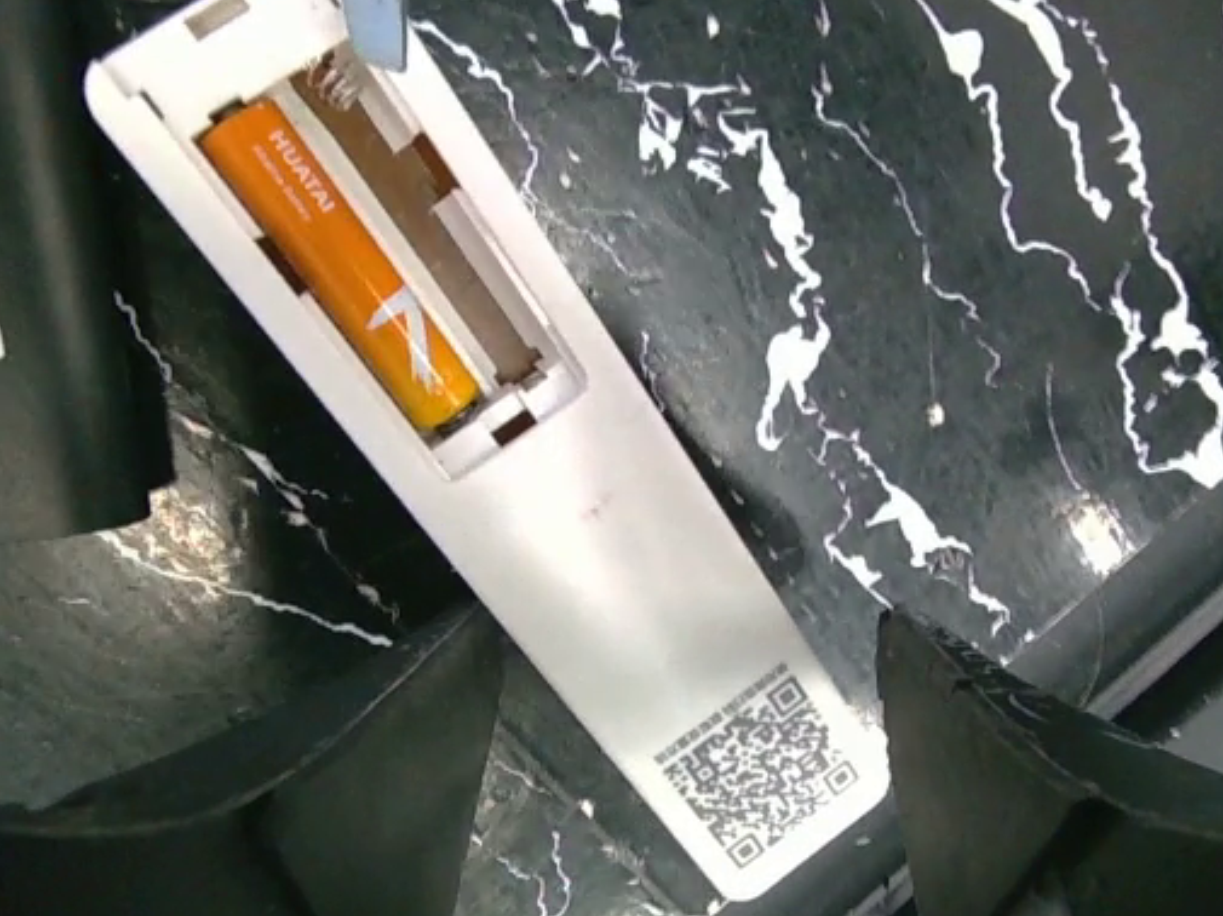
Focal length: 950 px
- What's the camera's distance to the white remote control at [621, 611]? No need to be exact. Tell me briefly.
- Somewhere near 14 cm.
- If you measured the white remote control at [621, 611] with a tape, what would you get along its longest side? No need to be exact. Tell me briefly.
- Approximately 15 cm.
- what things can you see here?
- a white remote, an orange battery, dark gripper fingers and a black marbled surface.
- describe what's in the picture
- a white remote lies face down on a black surface with white veins, with an orange battery in its compartment and a qr code near one end, while dark gripper fingers reach in from the bottom.
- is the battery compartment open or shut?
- it's open, with the cover off.
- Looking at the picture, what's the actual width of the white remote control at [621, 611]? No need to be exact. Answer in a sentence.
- That'd be about 3 cm.
